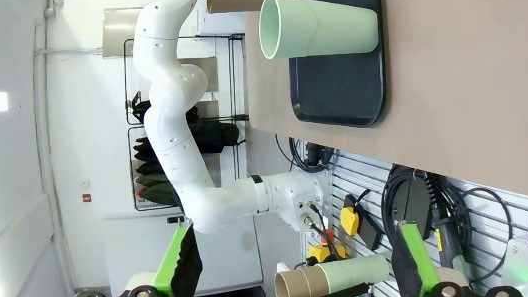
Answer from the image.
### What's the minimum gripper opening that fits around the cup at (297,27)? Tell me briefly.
It's about 0.072 m across.

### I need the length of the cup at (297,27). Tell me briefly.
Roughly 0.172 m at its longest.

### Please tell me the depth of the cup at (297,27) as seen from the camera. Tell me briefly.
The camera is 0.440 m from the cup at (297,27).

